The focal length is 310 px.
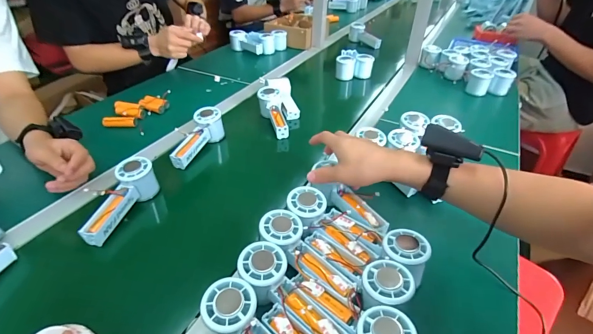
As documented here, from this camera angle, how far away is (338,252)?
420mm

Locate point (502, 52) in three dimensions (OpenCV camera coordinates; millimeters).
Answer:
(652, -364, 997)

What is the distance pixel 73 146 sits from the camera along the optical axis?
1.743 ft

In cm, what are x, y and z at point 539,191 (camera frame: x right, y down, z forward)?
(28.6, 2.9, 37.1)

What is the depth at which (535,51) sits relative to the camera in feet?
4.426

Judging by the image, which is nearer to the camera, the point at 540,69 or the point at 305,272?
the point at 305,272

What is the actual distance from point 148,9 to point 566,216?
1.140 meters

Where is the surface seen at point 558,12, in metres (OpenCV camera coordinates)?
(1.046, -0.613, 1.254)

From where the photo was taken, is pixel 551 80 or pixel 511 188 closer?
pixel 511 188

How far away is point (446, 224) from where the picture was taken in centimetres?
49.3

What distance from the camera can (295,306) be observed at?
0.354 metres

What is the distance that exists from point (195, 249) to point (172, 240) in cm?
11.5

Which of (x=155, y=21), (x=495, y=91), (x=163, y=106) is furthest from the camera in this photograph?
(x=155, y=21)

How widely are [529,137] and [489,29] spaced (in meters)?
0.470

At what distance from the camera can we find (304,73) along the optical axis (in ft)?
4.432

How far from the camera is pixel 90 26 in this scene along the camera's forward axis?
2.852 feet

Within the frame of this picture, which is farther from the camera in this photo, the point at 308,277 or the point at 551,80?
the point at 551,80

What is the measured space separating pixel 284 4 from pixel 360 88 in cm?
74.7

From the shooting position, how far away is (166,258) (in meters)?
1.037

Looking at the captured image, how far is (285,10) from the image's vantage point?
60.08 inches

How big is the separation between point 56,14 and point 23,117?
0.976ft

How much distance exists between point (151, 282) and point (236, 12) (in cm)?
124.7

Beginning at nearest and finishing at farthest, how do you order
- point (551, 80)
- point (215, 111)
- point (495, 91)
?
point (215, 111) → point (495, 91) → point (551, 80)
